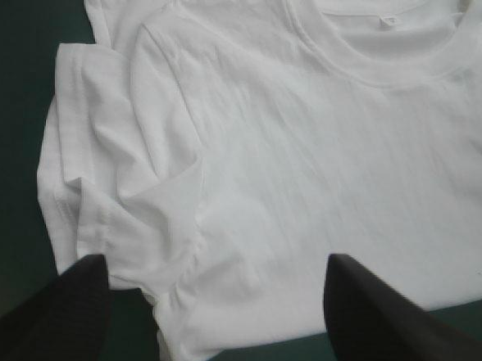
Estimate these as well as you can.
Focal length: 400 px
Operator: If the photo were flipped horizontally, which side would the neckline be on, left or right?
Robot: left
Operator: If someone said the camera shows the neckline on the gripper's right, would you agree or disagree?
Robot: agree
